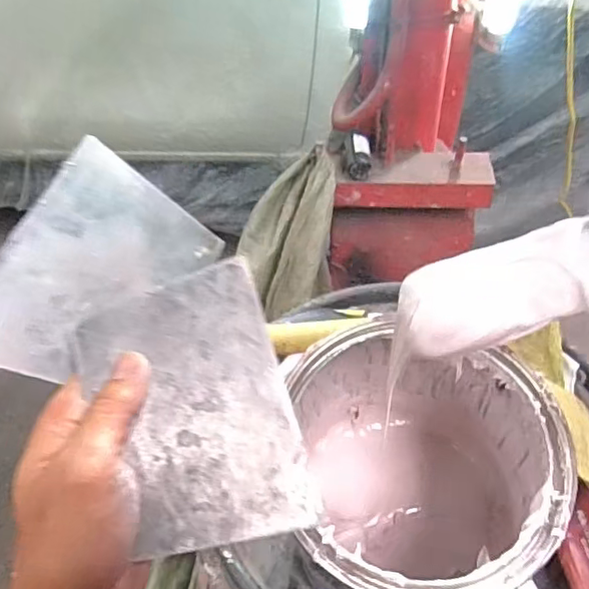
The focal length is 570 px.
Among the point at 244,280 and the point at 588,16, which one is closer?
the point at 244,280

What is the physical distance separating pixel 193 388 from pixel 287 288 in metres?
0.51

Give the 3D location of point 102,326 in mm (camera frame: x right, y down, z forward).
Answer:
(-94, 15, 276)

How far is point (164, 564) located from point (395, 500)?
61.8cm

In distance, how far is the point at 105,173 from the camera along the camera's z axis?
324 mm

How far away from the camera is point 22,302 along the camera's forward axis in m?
0.28

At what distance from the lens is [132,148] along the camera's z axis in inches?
65.30

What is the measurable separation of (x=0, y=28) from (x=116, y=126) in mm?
356

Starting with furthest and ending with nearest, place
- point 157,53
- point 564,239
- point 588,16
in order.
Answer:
point 157,53, point 588,16, point 564,239

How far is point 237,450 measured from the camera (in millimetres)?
274

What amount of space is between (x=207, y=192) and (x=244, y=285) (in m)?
1.52

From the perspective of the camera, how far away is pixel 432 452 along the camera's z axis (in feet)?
1.52

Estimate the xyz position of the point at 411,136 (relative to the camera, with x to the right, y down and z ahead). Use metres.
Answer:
(0.161, -0.218, 0.780)

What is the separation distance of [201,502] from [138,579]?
0.04 meters

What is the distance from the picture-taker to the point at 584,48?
4.178ft

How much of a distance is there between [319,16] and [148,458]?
137.5cm

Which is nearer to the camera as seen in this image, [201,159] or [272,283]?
[272,283]

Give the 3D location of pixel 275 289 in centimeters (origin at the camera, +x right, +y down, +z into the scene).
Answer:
(-2.6, -0.6, 79.3)

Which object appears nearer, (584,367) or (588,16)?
(584,367)

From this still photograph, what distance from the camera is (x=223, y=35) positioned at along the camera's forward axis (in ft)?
4.76

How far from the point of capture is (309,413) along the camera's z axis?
1.320 ft

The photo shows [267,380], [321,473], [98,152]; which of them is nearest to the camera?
[267,380]

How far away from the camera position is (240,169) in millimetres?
1743
